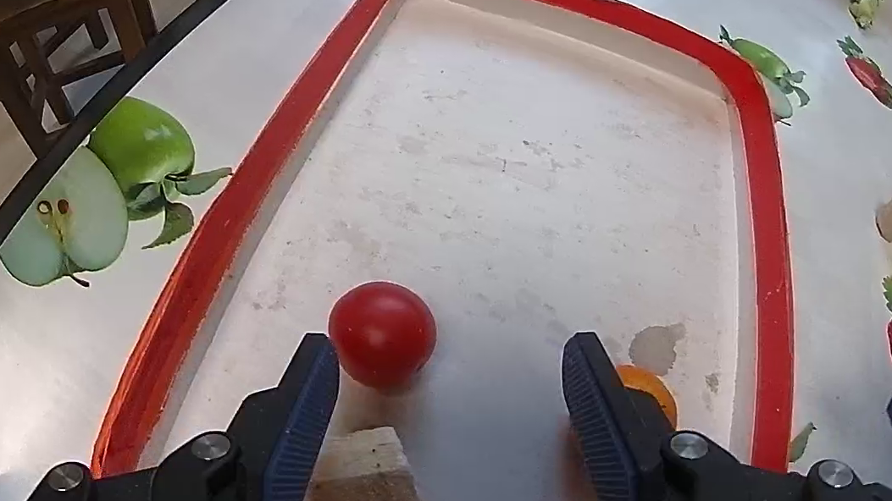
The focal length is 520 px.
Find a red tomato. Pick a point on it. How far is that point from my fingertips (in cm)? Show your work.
Where the fingertips would meet: pixel (447, 346), depth ≈ 13.1 cm
Red tomato: pixel (383, 329), depth ≈ 14.5 cm
Forward = object depth - fingertip depth = 14.5 - 13.1 = 1.4 cm
Right of the fingertips ≈ -1.8 cm
Down from the fingertips ≈ -0.1 cm
Straight-line distance = sqrt(forward^2 + right^2 + down^2) = sqrt(1.4^2 + (-1.8)^2 + (-0.1)^2) = 2.3 cm
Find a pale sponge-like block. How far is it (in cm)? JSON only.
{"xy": [364, 493], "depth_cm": 12.0}
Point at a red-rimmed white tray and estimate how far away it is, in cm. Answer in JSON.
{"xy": [510, 142], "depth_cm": 22.4}
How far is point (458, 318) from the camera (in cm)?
17.8
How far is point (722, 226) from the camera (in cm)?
21.9
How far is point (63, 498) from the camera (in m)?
0.057
